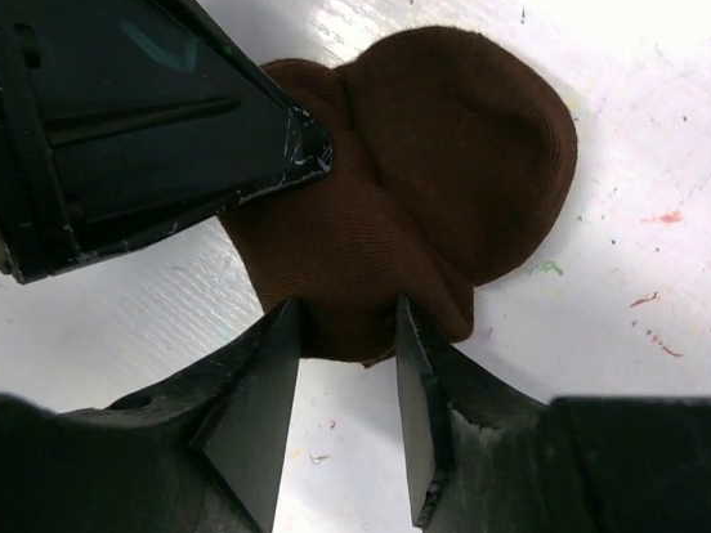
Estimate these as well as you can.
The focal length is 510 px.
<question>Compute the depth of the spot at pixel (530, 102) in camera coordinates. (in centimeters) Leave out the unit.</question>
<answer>13.5</answer>
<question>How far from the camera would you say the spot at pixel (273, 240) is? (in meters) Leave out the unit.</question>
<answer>0.146</answer>
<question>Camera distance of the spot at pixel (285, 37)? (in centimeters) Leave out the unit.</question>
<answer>16.7</answer>
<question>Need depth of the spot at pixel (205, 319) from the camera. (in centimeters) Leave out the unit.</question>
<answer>18.9</answer>
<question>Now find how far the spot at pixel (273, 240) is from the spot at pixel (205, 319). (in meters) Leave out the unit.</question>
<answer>0.060</answer>
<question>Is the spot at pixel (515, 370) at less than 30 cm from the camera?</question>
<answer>Yes</answer>
